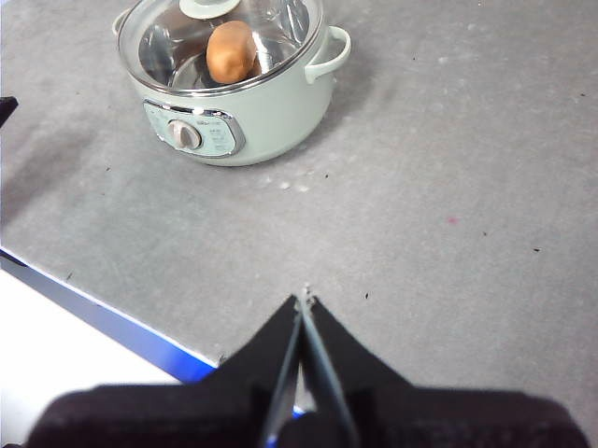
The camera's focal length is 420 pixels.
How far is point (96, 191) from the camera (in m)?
0.555
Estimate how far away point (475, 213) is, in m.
0.475
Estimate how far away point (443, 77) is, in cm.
58.3
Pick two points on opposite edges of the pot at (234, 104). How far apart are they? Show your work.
Actual size ≈ 23.4 cm
Edge pixels: (133, 83), (334, 83)
Size in the image = 334 − 133 = 201 px
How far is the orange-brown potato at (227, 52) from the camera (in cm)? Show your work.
Actual size ≈ 6.5 cm
Edge pixels: (206, 58), (255, 46)
Size in the image = √((255 − 206)² + (58 − 46)²) = 50 px
Distance = focal length × actual size ÷ size in the image = 420 × 6.5 ÷ 50 = 54.6 cm
